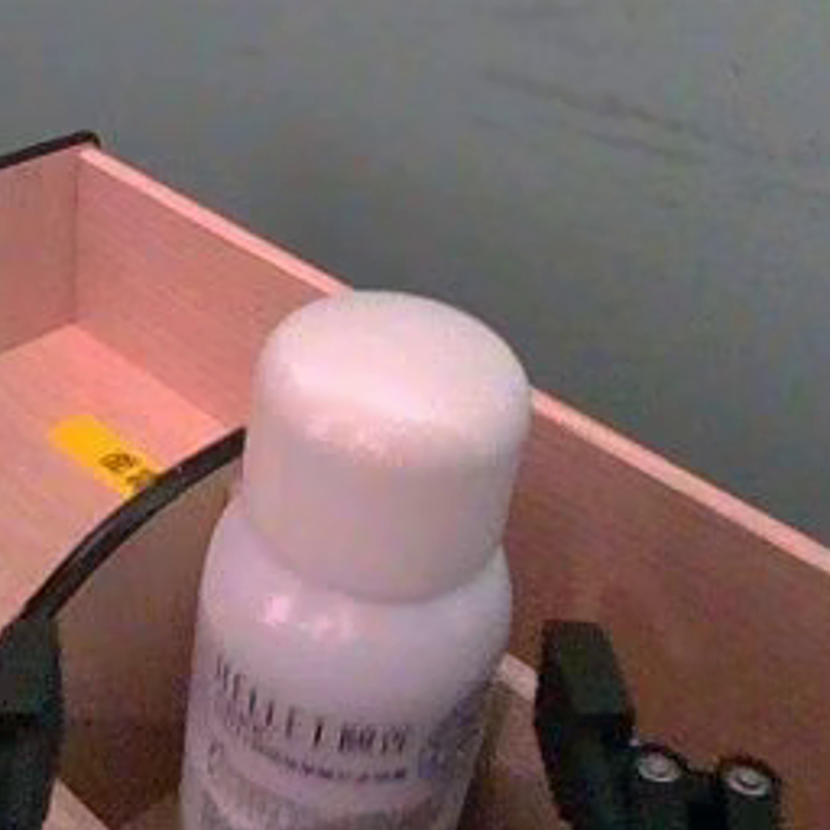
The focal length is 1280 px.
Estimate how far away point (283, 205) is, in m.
0.39
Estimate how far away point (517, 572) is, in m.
0.27
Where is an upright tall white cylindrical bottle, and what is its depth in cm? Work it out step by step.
Pixel: (351, 601)
Endpoints: (198, 593), (507, 625)
Span in the image = √((507 - 198)² + (625 - 593)²) = 311 px
Real span ≈ 4.2 cm
Distance from the camera = focal length × real span / span in the image = 1280 × 4.2 / 311 = 17.3 cm
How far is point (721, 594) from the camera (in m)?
0.23
